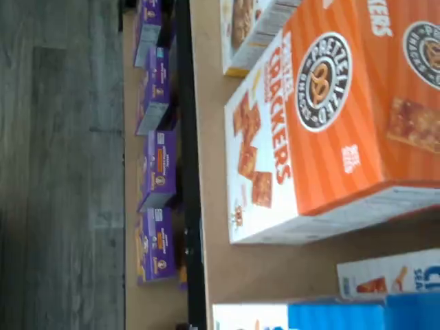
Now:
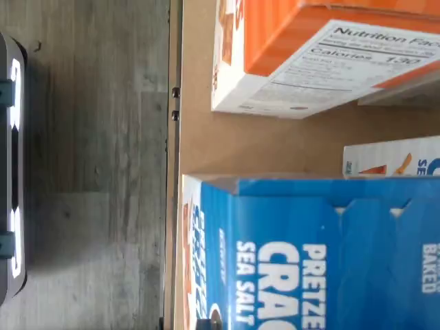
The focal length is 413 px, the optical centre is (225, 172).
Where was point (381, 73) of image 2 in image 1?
[396, 212]
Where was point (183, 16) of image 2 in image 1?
[201, 170]
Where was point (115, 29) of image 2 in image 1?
[69, 173]
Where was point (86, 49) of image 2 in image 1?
[39, 193]
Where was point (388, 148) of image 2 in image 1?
[382, 263]
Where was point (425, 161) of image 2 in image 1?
[420, 270]
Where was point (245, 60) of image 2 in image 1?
[299, 206]
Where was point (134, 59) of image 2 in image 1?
[88, 199]
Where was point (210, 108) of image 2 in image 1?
[229, 241]
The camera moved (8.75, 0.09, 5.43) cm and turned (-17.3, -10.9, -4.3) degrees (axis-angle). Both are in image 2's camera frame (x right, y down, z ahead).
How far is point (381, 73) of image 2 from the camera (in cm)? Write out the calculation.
Match in image 1: (396, 212)
Lens distortion: small
With the camera's turn undone = (396, 212) rotated by (17.3, 10.9, 4.3) degrees = (501, 101)
Shift in x = 501 − 381 = 120 px
Pixels from centre = 501 − 225 = 276 px
Depth = (focal length × move right − pixels from centre × move ahead) ÷ shift = (413 × 8.75 − 276 × 5.43) ÷ 120 = (3613.75 − 1498.68) ÷ 120 = 2115.07 ÷ 120 = 17.6 cm
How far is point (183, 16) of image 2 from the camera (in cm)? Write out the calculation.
Match in image 1: (201, 170)
Lens distortion: small
With the camera's turn undone = (201, 170) rotated by (17.3, 10.9, 4.3) degrees = (286, 42)
Shift in x = 286 − 183 = 103 px
Pixels from centre = 286 − 225 = 61 px
Depth = (focal length × move right − pixels from centre × move ahead) ÷ shift = (413 × 8.75 − 61 × 5.43) ÷ 103 = (3613.75 − 331.23) ÷ 103 = 3282.52 ÷ 103 = 31.9 cm
